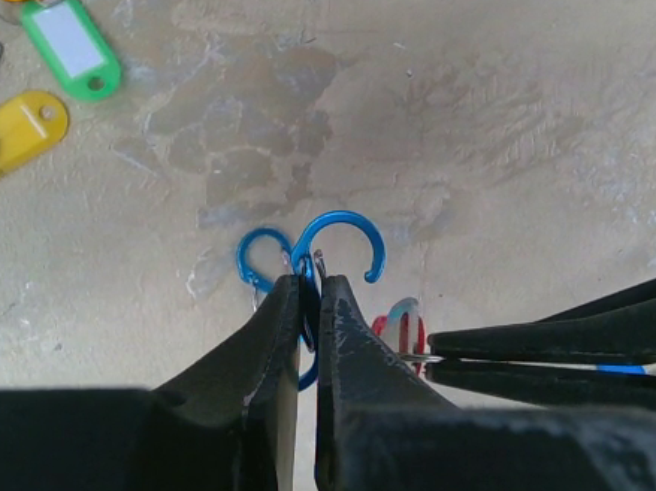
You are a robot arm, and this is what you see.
1. How far does the camera sit from the yellow-tagged key seen at x=32, y=120?
Roughly 21.5 centimeters
2. Length of the green-tagged key seen at x=67, y=41?
Roughly 4.1 centimeters
3. Could you tell me the width of the green-tagged key seen at x=67, y=41?
Roughly 2.2 centimeters
4. Estimate depth: the green-tagged key seen at x=67, y=41.
Roughly 21.6 centimeters
5. The green-tagged key seen at x=67, y=41 is how far from the yellow-tagged key seen at x=32, y=120?
Roughly 3.2 centimeters
